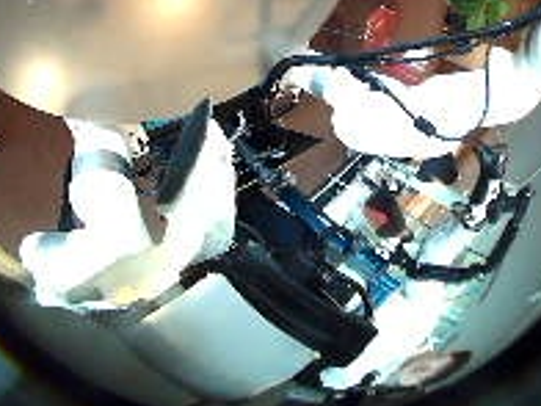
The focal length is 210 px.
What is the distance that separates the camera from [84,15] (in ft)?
0.43

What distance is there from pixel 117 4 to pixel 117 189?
234mm

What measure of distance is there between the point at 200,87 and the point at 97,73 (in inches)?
6.40

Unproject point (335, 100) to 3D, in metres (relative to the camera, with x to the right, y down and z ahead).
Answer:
(0.117, -0.166, 0.337)

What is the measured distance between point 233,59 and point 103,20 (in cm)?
21.4

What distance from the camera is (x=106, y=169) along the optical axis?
0.25 metres

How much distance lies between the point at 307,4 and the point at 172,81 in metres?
0.30

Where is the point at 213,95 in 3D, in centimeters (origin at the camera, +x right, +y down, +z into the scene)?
(-10.1, -17.3, 33.0)

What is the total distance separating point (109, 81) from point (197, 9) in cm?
16.8

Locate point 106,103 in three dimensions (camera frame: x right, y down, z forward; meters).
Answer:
(-0.243, -0.102, 0.247)

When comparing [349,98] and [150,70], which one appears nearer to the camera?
[150,70]

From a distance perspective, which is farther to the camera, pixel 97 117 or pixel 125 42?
pixel 97 117

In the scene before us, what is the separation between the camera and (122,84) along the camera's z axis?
0.23 meters

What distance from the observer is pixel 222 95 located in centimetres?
33.9

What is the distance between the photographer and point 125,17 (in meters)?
0.16

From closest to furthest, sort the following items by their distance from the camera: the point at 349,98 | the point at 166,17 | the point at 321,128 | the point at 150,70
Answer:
the point at 166,17 < the point at 150,70 < the point at 349,98 < the point at 321,128

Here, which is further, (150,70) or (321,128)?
(321,128)

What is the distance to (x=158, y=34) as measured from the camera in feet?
0.65

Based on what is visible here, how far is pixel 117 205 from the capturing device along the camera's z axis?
24.1cm

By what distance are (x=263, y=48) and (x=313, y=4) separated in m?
0.15

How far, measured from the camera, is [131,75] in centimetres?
23.0

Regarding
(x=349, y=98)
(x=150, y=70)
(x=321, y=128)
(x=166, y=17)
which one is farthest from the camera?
(x=321, y=128)

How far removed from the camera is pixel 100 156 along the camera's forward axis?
0.26m
